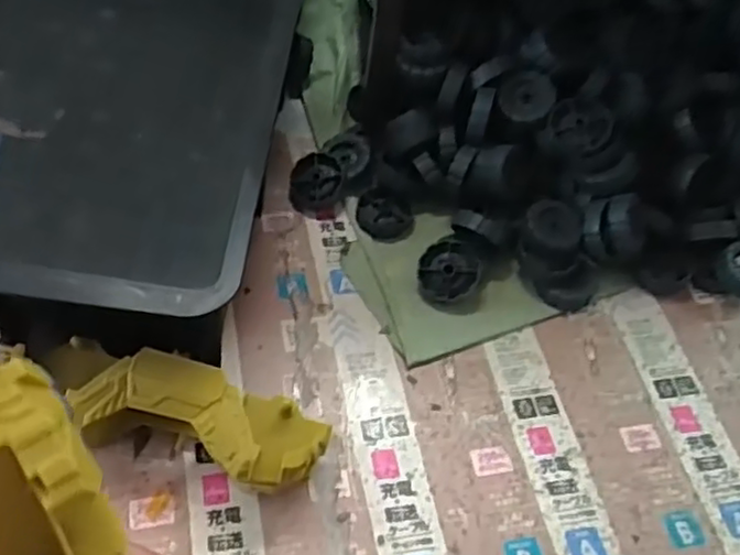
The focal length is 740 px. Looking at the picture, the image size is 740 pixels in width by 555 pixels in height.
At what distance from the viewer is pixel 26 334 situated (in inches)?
16.53

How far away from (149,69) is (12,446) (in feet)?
1.566

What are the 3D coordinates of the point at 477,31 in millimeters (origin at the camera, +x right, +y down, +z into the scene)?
(74, -170, 518)

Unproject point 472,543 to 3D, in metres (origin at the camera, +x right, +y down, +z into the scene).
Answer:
(0.055, 0.143, 0.404)

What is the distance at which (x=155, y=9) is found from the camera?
0.614 metres

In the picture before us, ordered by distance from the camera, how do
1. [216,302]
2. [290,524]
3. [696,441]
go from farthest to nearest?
[696,441] → [290,524] → [216,302]

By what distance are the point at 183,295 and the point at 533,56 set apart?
0.977 feet

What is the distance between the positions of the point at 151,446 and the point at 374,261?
18.9 cm

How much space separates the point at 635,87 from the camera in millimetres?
511

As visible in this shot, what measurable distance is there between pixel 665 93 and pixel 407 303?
22.7cm

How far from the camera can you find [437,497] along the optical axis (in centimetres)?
41.5

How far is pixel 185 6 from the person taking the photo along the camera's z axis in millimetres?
621

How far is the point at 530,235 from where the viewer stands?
496 mm

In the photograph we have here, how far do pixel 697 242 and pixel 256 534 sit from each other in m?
0.348

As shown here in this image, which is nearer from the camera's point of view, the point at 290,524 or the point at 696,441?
the point at 290,524

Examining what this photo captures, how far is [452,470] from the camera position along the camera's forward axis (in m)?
0.425

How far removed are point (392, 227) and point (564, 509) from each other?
0.690 ft

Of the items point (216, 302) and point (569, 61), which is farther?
point (569, 61)

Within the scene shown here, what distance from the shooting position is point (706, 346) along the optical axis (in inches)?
19.56

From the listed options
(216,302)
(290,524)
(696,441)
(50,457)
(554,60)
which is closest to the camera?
(50,457)

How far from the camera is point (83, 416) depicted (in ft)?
1.178

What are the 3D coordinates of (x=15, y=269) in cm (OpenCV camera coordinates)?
(-16.7, -0.4, 34.4)

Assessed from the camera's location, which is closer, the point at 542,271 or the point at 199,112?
the point at 542,271
